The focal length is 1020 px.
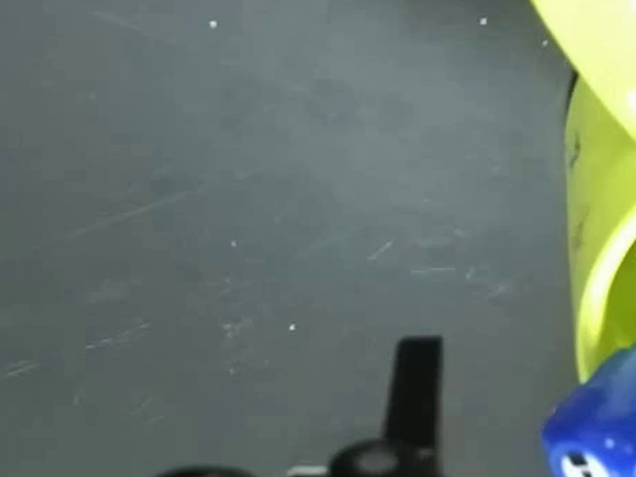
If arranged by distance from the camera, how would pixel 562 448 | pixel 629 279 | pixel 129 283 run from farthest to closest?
pixel 129 283
pixel 629 279
pixel 562 448

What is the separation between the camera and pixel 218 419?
31.8 cm

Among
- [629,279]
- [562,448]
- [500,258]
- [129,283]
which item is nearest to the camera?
[562,448]

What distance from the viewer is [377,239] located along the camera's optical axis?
0.278m

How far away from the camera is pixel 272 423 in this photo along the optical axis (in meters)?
0.316

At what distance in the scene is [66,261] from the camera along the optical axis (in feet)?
0.981

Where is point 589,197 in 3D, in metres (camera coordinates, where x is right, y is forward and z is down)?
(0.050, 0.186, -0.008)

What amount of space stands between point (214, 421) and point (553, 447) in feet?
0.581

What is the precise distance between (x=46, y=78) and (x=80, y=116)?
0.039 ft

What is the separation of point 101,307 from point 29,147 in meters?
0.051

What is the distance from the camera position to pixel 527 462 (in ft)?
1.007

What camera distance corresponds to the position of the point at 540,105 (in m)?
0.250

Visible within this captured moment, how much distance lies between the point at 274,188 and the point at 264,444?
0.292 ft

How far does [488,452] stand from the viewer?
30.8cm

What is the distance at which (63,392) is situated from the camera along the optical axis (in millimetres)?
324

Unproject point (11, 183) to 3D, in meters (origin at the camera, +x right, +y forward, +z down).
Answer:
(-0.080, 0.290, -0.014)

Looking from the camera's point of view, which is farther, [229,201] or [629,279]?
[229,201]

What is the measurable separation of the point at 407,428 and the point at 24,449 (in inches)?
9.30

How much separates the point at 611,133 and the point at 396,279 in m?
0.107

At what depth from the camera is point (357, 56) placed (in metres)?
0.253

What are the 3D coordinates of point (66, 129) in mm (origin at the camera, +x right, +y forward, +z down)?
(-64, 278, -28)

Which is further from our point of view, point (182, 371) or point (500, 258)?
point (182, 371)

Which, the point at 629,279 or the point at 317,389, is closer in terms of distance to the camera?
the point at 629,279
